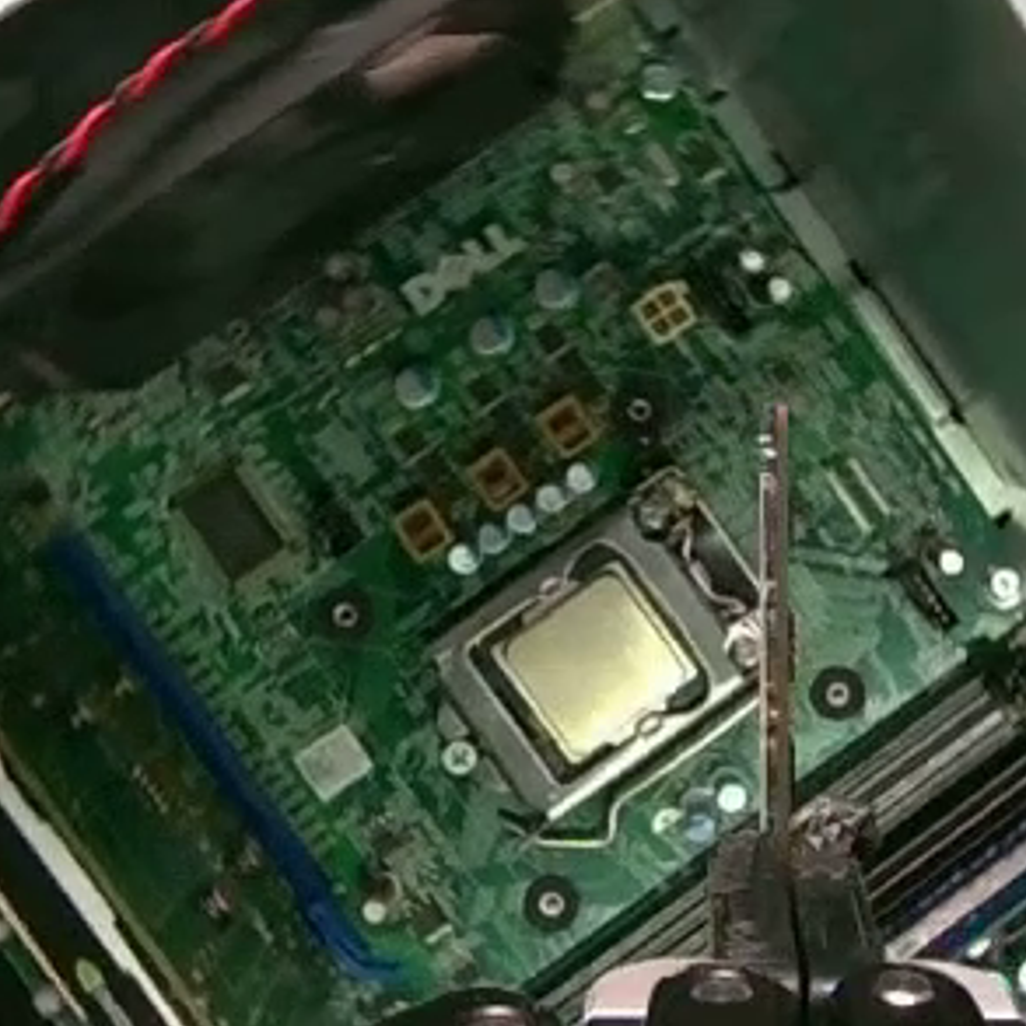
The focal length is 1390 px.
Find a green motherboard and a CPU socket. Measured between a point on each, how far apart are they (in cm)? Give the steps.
Green motherboard: at (348, 628), depth ≈ 29.1 cm
CPU socket: at (590, 663), depth ≈ 29.0 cm
Offset across the image ≈ 5.1 cm
Depth offset = 29.1 - 29.0 = 0.1 cm
Total distance = √(offset across the image² + depth offset²) = √(5.1² + 0.1²) = 5.1 cm
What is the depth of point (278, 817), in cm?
28.6
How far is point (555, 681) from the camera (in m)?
0.289
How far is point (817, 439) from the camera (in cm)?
30.2
